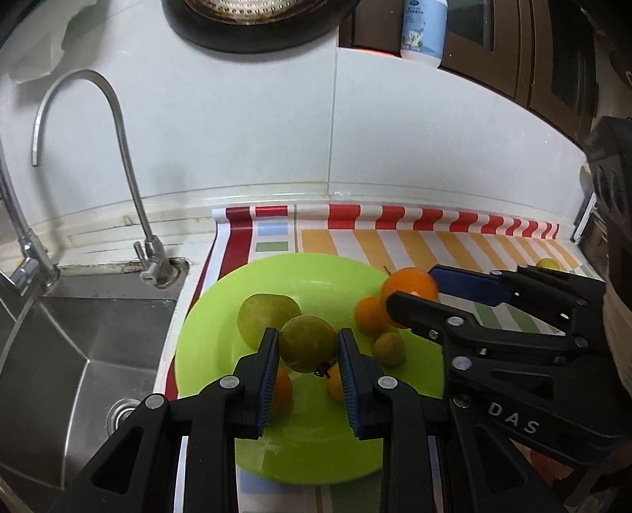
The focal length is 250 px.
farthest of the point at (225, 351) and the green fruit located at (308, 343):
The point at (225, 351)
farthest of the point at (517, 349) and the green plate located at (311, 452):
The green plate located at (311, 452)
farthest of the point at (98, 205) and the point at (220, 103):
The point at (98, 205)
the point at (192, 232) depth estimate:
13 inches
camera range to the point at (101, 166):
10 inches
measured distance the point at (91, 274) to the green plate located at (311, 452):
15 inches
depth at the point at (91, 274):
11 inches
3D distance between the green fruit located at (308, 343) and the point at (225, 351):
4 inches
